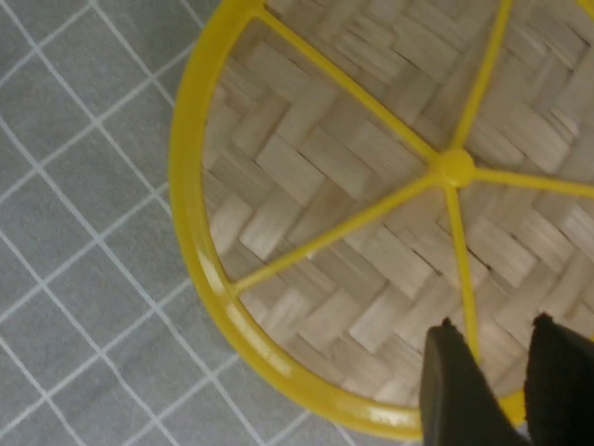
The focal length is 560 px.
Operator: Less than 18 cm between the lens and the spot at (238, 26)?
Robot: no
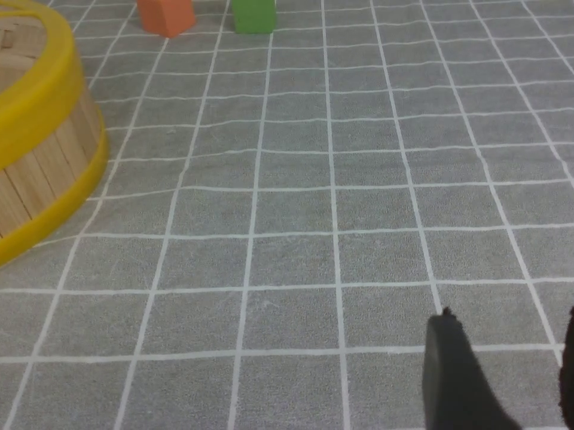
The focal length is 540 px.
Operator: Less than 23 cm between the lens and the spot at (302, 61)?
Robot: no
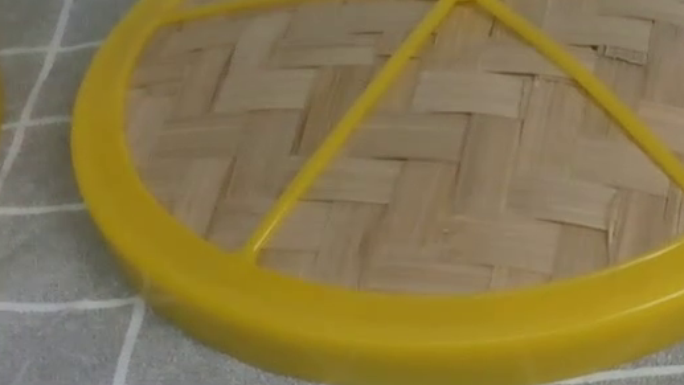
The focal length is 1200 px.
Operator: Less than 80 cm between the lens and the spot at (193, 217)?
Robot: yes
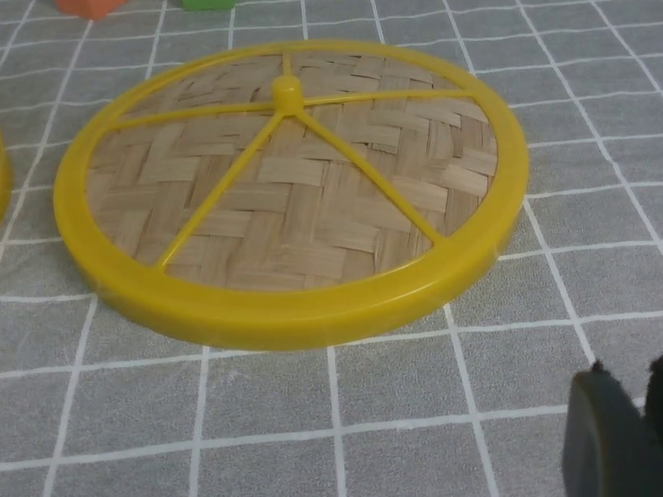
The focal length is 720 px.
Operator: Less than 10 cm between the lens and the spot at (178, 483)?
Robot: no
